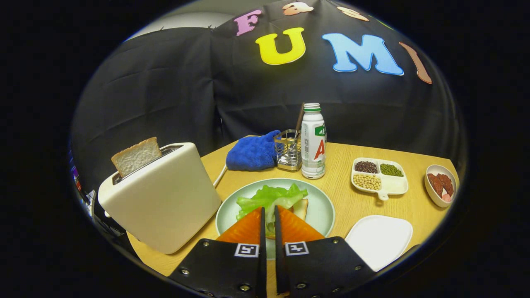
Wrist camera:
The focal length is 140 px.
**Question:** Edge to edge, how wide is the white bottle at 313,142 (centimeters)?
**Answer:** 5.9 cm.

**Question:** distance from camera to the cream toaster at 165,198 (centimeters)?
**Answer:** 14.6 cm.

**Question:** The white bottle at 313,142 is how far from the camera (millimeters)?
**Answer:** 292 mm.

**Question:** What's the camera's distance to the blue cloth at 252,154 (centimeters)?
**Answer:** 42.4 cm.

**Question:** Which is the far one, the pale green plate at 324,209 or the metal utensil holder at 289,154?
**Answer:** The metal utensil holder.

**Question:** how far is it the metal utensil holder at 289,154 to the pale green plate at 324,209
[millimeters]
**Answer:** 211 mm.

